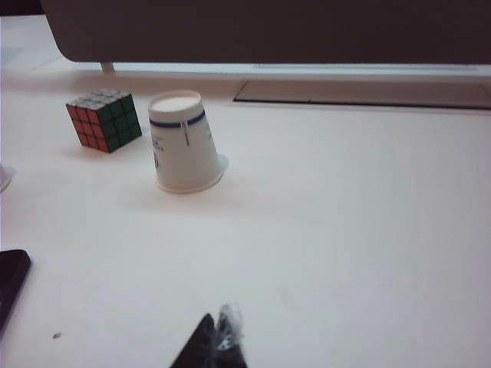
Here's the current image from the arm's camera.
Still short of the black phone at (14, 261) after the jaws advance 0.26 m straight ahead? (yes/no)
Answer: no
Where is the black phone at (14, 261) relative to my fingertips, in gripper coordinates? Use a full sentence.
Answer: The gripper should go 18.5 cm left, 12.0 cm down and 14.2 cm forward.
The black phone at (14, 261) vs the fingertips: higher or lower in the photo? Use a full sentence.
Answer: In the photo, the black phone at (14, 261) appears higher than the fingertips.
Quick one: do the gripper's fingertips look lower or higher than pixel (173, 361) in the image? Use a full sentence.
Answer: The gripper's fingertips are higher in the image.
